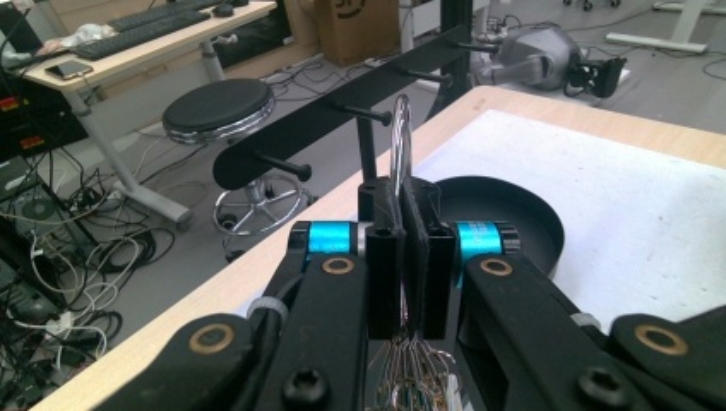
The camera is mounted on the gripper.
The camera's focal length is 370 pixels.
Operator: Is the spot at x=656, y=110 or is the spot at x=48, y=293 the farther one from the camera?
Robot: the spot at x=656, y=110
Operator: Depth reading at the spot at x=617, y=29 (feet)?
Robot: around 7.8 ft
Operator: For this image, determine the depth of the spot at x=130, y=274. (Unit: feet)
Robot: around 4.3 ft
